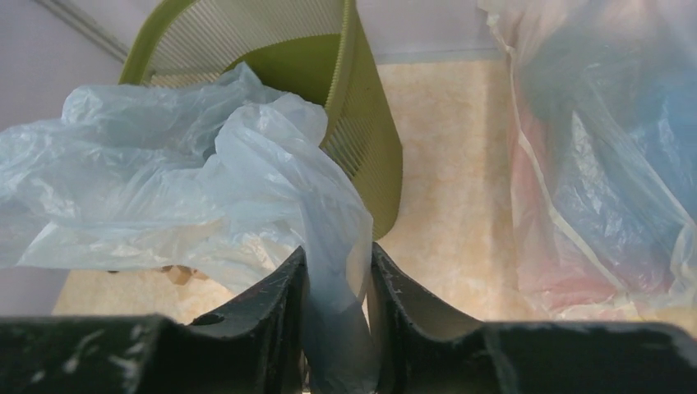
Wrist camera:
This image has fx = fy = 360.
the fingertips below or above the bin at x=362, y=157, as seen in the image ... below
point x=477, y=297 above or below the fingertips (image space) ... below
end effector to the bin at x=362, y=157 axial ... 0.176 meters
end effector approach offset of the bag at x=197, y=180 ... 0.073 meters
